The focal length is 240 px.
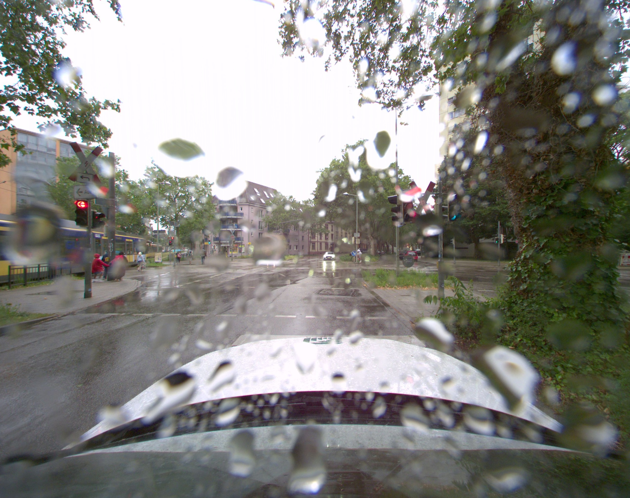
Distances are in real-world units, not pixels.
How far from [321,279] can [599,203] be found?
29.3 meters

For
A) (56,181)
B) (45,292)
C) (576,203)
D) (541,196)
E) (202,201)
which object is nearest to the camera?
(56,181)

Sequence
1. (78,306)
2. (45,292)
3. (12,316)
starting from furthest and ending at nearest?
(45,292)
(78,306)
(12,316)

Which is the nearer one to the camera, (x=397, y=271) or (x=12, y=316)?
(x=12, y=316)

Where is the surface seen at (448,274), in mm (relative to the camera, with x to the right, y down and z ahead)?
(5177, 1074, 9468)

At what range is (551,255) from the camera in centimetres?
2889

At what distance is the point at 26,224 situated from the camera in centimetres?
1142

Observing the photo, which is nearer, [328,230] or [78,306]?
[78,306]

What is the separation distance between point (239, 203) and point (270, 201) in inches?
285

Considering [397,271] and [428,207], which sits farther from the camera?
[397,271]

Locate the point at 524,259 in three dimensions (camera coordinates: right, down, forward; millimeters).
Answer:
(27309, 1497, 31431)

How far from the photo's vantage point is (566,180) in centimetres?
2321

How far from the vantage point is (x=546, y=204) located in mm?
23395

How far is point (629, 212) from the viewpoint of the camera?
21846mm

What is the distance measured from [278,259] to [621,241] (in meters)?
46.4

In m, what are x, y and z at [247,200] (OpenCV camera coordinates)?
(-16.38, -10.40, 53.42)

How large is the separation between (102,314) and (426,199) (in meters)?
9.10

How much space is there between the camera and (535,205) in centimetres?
2545

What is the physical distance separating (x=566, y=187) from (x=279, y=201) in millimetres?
47232

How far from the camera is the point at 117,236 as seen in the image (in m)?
8.13

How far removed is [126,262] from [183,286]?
5.07 m

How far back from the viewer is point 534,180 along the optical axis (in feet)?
87.7

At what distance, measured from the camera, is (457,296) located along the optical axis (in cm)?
729
